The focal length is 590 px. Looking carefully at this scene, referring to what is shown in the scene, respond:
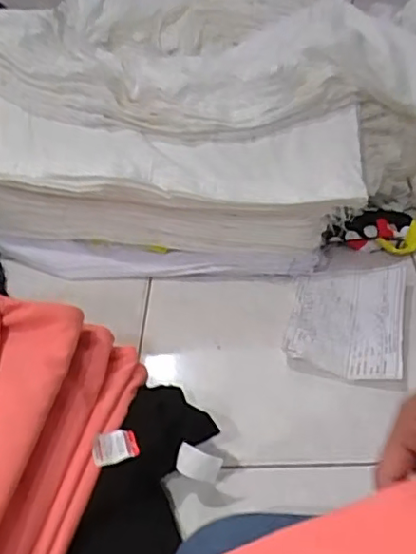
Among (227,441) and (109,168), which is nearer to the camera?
(227,441)

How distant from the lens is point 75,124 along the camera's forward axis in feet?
2.694

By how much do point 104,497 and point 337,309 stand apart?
41.0 centimetres

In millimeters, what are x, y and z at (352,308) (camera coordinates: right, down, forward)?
(200, 44, 816)

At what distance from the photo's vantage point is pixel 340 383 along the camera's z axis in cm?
72.2

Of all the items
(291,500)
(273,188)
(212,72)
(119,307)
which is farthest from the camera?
(212,72)

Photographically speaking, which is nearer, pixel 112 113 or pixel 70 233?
pixel 112 113

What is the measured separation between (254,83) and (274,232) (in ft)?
0.670

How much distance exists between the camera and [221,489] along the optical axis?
2.073 feet

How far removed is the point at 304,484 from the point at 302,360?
6.21 inches

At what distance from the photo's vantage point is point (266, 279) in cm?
87.6

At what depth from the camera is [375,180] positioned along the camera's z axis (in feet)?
3.091

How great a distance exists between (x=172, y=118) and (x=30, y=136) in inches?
8.05

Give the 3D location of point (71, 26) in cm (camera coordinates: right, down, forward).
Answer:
(-28.6, -52.6, 128.5)

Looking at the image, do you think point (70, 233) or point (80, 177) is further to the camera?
point (70, 233)

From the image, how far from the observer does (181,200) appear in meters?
0.806

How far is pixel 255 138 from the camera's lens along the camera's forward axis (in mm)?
823

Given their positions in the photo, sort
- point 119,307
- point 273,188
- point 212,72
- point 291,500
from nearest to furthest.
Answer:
point 291,500 → point 273,188 → point 119,307 → point 212,72

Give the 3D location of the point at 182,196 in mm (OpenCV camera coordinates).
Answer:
(-33, -107, 798)

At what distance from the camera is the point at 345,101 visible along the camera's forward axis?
830 millimetres

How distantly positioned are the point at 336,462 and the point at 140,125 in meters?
0.502

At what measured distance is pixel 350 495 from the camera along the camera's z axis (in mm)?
614

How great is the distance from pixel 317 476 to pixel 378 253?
1.307 feet
